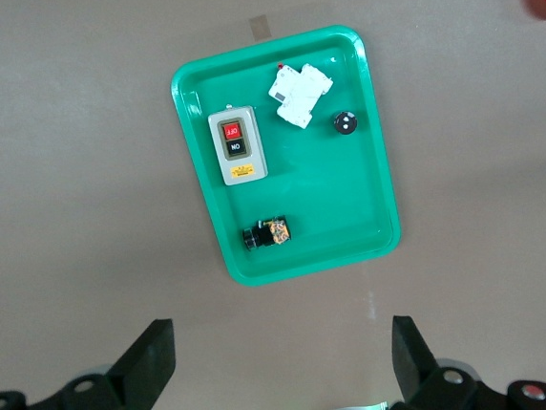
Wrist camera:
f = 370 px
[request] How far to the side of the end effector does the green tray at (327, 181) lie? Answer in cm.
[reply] right 3.8
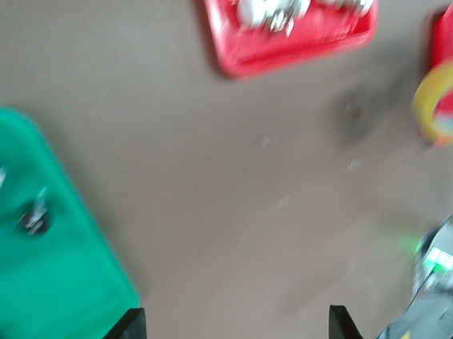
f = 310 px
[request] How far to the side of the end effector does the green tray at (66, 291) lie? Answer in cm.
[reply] left 25.9
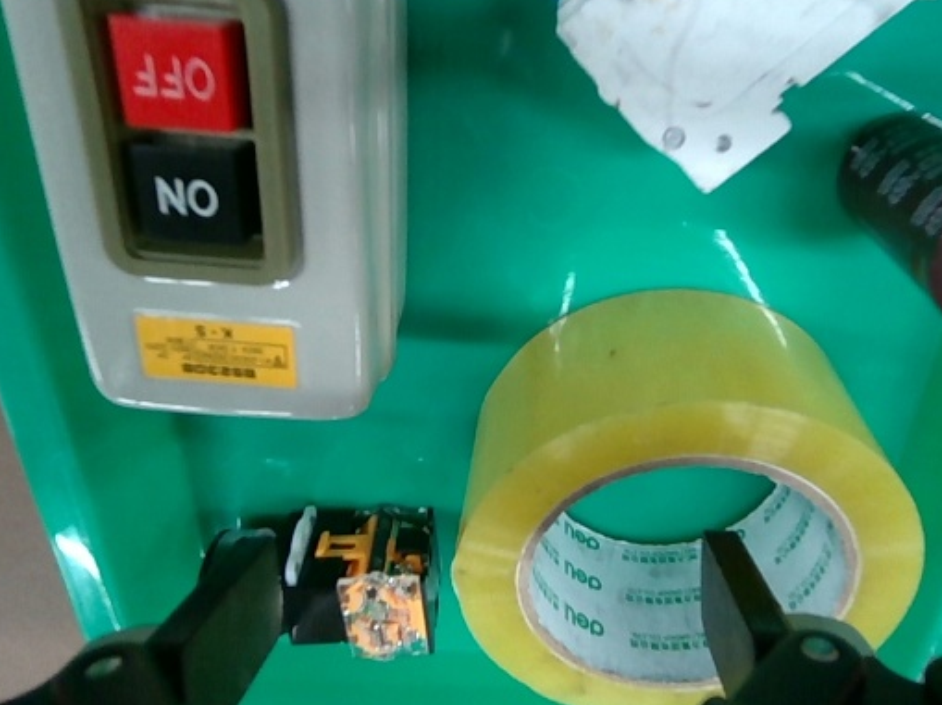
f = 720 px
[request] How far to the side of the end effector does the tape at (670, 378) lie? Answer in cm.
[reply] right 4.0
